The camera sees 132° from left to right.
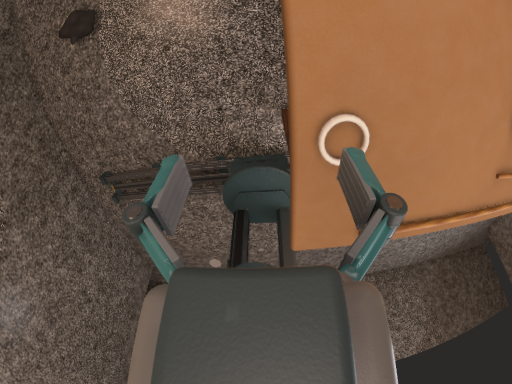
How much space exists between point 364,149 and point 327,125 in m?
0.087

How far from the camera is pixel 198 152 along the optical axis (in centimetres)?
130.0

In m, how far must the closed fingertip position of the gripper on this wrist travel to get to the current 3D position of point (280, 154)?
1.152

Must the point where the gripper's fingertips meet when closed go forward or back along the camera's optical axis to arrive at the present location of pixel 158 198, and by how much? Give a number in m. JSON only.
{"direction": "back", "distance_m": 0.033}

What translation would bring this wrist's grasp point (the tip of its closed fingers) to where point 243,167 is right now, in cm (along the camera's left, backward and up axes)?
(6.7, -97.3, 10.6)

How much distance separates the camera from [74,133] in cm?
115.5

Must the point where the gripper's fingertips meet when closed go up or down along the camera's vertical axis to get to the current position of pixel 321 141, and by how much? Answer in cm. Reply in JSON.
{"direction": "up", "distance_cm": 6.6}

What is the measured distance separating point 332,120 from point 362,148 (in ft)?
0.270

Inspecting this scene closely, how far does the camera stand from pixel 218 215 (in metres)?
1.701

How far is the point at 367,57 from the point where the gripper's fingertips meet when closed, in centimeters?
26.5

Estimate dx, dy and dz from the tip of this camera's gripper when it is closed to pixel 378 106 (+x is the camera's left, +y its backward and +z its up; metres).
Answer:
(-0.194, -0.171, 0.122)

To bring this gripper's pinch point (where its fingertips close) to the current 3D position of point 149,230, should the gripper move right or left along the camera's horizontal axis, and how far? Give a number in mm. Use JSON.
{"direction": "left", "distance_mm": 51}

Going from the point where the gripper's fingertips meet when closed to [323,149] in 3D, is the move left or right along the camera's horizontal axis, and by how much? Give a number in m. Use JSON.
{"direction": "right", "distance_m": 0.109}

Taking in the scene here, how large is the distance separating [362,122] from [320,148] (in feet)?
0.274

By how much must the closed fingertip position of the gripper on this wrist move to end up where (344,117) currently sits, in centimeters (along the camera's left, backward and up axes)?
(-13.3, -17.9, 9.9)

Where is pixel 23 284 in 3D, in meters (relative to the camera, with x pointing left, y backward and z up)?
(1.422, -0.737, -0.566)

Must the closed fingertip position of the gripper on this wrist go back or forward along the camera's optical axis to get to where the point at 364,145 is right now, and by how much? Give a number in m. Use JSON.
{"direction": "forward", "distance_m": 0.212}

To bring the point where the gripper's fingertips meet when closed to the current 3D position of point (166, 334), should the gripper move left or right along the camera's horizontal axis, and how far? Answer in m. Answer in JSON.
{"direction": "left", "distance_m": 0.018}

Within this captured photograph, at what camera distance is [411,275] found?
232.3cm

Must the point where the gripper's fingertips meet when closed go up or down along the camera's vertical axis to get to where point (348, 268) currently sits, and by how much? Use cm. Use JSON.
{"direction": "down", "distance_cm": 4.6}
